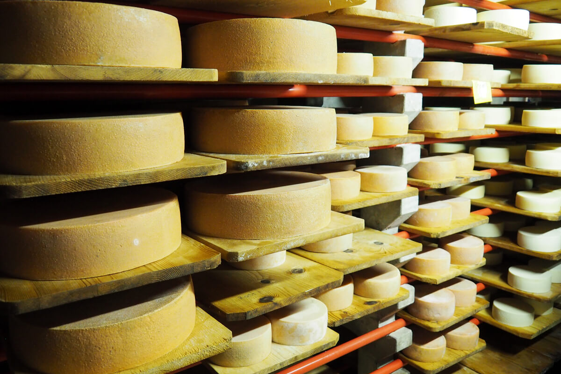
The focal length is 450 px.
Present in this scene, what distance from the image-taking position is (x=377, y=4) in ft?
7.36

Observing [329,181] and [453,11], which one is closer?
[329,181]

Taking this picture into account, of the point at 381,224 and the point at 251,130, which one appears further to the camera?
the point at 381,224

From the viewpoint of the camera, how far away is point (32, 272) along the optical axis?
1.26 metres

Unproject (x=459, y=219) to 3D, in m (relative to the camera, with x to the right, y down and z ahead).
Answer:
(1.15, 0.21, 2.91)

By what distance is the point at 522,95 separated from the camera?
3.31 m

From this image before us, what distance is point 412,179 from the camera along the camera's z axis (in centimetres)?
271

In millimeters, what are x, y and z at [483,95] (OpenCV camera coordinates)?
(1243, -562, 2754)

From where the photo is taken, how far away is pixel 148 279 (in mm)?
1328

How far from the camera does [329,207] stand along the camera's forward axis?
1793 millimetres

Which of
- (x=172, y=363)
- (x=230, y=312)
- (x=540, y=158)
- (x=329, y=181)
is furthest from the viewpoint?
(x=540, y=158)

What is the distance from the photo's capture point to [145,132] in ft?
4.34

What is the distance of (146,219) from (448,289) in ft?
7.46

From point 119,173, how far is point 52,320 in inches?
19.7

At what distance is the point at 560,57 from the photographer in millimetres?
3650

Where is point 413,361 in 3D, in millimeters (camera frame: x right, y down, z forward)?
(831, 1088, 2811)

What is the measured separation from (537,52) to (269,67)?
2841 mm

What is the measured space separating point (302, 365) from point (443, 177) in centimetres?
139

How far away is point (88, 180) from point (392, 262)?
196 cm

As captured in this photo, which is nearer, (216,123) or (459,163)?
(216,123)

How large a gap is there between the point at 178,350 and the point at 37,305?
470mm

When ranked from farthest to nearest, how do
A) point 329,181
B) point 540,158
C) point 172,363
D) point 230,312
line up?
point 540,158 → point 329,181 → point 230,312 → point 172,363

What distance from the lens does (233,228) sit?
5.26ft
